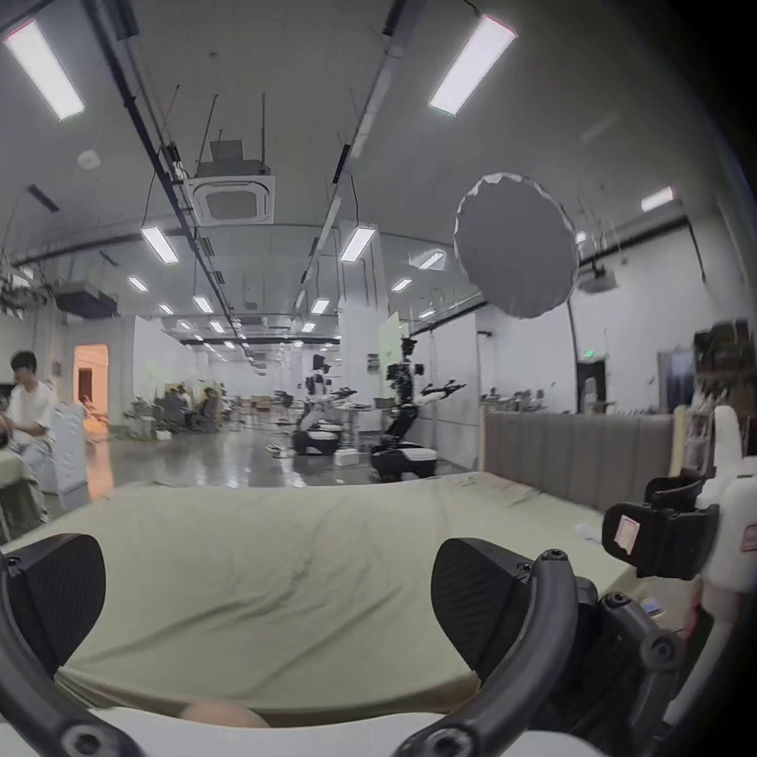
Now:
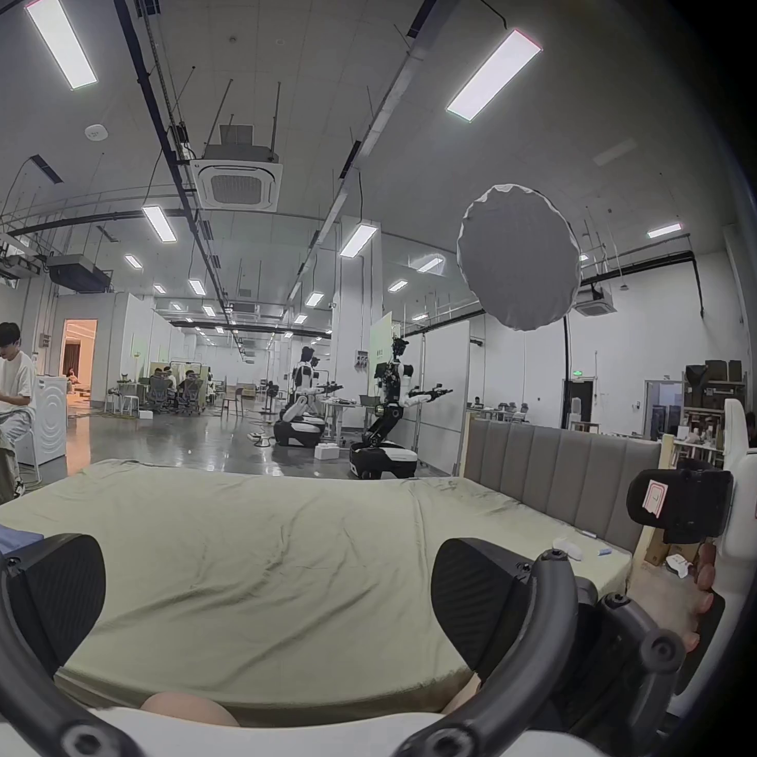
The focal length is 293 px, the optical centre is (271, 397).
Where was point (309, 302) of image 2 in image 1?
[314, 310]
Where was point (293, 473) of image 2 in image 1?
[314, 482]
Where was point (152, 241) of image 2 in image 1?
[154, 262]
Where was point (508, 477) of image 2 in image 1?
[527, 468]
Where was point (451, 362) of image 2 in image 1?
[461, 356]
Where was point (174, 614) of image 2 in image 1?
[205, 628]
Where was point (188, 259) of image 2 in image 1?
[191, 277]
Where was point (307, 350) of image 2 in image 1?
[318, 358]
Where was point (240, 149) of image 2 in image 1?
[232, 164]
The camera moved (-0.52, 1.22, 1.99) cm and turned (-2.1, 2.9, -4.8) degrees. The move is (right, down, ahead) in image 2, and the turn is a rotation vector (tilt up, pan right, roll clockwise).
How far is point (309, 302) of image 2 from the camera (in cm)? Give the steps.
In image 1: (314, 310)
Lens distortion: small
Without the rotation = (314, 310) rotated by (2.1, -2.9, 4.8) degrees = (307, 302)
Parallax in x = 307 - 309 = -2 px, too small to triangulate
Estimated depth: about 804.0 cm
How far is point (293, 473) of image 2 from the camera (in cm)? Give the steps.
In image 1: (314, 482)
Lens distortion: small
Without the rotation = (314, 482) rotated by (2.1, -2.9, 4.8) degrees = (292, 473)
Parallax in x = 292 - 293 = -1 px, too small to triangulate
Estimated depth: about 309.1 cm
